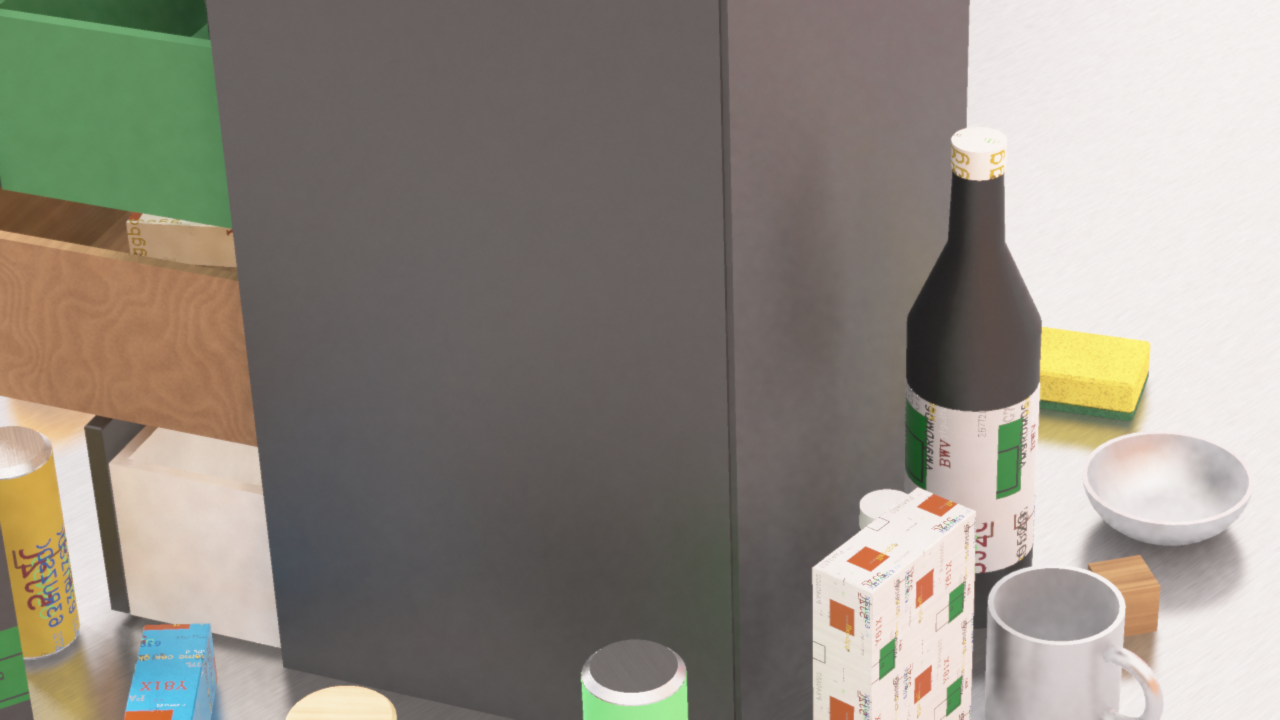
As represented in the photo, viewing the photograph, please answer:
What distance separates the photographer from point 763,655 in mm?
1701

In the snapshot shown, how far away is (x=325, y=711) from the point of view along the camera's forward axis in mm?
1582

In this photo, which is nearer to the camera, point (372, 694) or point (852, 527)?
point (372, 694)

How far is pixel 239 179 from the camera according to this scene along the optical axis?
1.623 m

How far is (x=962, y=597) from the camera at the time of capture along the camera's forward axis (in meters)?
1.623

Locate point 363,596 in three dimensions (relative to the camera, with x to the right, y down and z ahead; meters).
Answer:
(-0.156, 0.133, 1.740)

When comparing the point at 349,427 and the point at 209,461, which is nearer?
the point at 349,427

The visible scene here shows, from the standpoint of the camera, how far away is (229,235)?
6.187 ft

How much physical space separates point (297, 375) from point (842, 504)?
337 millimetres

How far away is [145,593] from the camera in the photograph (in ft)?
5.970

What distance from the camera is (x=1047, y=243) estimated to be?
219.1cm

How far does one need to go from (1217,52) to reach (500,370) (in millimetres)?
1011

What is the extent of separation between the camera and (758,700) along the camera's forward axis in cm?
170.7

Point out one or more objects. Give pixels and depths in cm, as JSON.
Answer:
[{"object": "mug", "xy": [1062, 667], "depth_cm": 166.9}, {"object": "sponge", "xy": [1092, 373], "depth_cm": 198.7}]

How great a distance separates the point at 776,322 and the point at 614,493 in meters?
0.125

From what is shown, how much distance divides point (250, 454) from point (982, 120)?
27.79 inches

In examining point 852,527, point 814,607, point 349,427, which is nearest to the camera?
point 814,607

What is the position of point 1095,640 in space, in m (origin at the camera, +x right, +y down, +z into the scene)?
(0.246, 0.151, 1.665)
